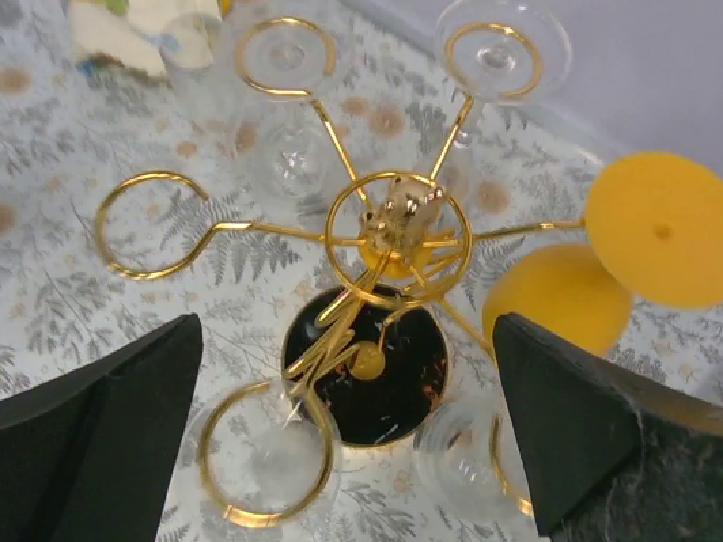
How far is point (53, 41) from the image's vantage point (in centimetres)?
62.8

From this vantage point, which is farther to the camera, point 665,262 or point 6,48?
point 6,48

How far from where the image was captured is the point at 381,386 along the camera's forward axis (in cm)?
48.4

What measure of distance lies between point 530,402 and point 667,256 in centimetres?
14.7

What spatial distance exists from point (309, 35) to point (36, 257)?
0.422 m

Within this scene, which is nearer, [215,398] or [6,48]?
[215,398]

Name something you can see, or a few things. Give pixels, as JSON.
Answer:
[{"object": "ring", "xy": [268, 454]}]

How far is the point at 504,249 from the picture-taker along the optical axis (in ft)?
1.832

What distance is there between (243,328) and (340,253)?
12.2cm

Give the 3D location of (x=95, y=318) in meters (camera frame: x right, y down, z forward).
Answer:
(-0.260, 0.047, 0.515)

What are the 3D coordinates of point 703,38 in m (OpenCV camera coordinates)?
(0.298, -0.203, 0.459)

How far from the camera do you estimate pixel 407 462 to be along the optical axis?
483mm

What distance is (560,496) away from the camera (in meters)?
0.106

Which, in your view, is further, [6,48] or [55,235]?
[6,48]

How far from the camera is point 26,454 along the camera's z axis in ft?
0.227

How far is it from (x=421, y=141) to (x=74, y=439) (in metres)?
0.557

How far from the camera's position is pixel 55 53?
24.47 inches

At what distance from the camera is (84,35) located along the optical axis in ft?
1.850
